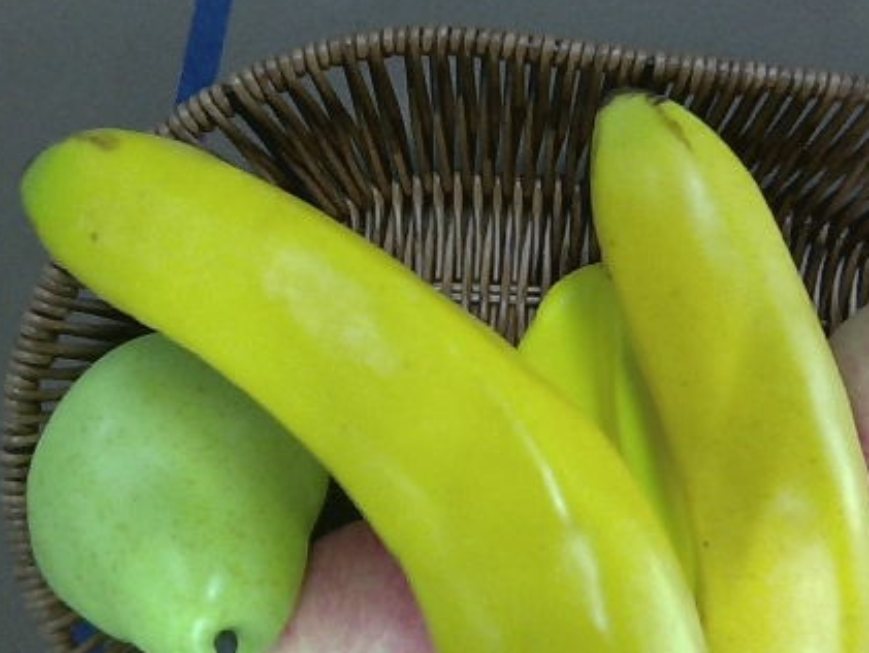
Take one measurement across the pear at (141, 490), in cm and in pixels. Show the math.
Actual span ≈ 7.2 cm
Opposite edges: (47, 424), (296, 598)
Span in pixels = √((296 − 47)² + (598 − 424)²) = 304 px
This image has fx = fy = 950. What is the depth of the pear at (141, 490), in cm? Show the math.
Depth = focal length × actual span ÷ span in pixels = 950 × 7.2 ÷ 304 = 22.5 cm
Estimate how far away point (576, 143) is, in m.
0.262
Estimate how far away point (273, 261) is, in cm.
15.8
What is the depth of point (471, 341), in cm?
14.8
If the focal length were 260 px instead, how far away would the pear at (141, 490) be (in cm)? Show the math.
Depth = focal length × actual span ÷ span in pixels = 260 × 7.2 ÷ 304 = 6.2 cm
